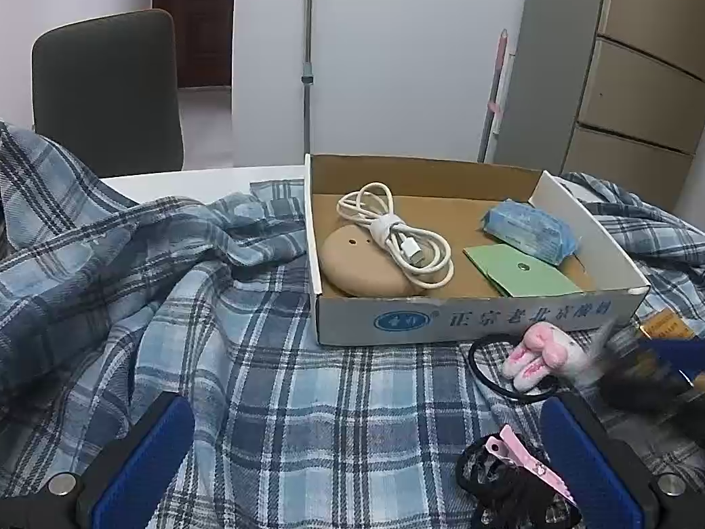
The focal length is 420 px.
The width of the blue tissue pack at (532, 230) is 4 cm.
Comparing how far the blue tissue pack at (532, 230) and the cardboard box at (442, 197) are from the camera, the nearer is the blue tissue pack.
